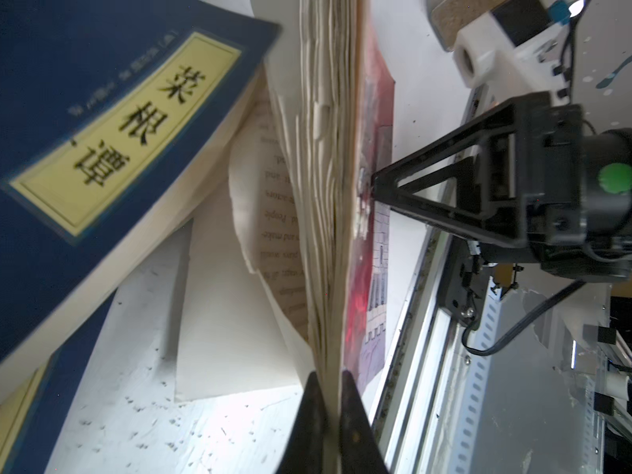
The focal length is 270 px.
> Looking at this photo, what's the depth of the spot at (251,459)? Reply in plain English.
The camera sees the spot at (251,459) at a depth of 171 millimetres.
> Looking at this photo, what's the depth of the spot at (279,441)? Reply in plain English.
The camera sees the spot at (279,441) at a depth of 181 millimetres.
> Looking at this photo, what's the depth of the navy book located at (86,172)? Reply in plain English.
The camera sees the navy book located at (86,172) at a depth of 93 millimetres.
